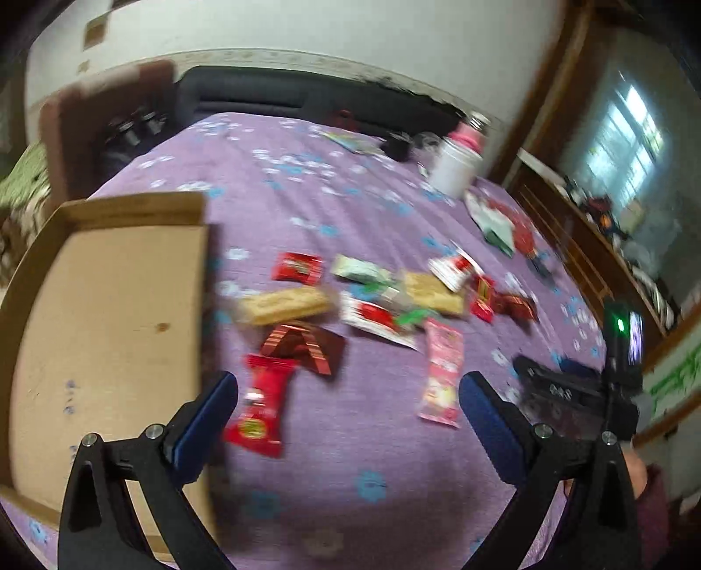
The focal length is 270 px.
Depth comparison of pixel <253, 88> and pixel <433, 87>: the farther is pixel <433, 87>.
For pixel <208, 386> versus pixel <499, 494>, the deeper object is pixel <499, 494>.
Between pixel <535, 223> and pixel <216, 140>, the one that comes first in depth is pixel <216, 140>.
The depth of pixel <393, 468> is 0.158 m.
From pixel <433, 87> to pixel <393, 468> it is 1.876 m.
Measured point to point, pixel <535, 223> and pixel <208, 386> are 1.425 m apart.
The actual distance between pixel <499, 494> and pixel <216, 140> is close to 0.652 m.
